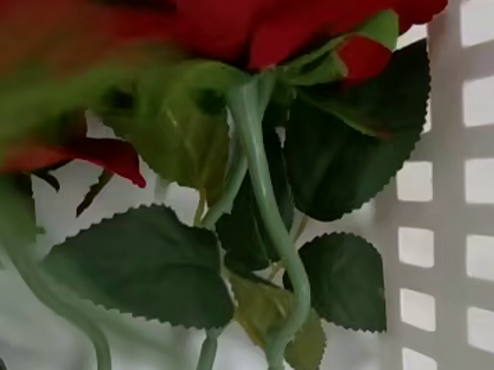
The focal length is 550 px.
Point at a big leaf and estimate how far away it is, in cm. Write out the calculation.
Location: (326, 166)
Edge pixels: (288, 171), (426, 107)
Apparent size = sqrt((426 - 288)**2 + (171 - 107)**2) = 152 px
Physical size ~ 5.3 cm
Depth = focal length * physical size / apparent size = 550 * 5.3 / 152 = 19.2 cm
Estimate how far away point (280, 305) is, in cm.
18.6
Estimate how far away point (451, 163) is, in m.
0.193
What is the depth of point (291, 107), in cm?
19.0
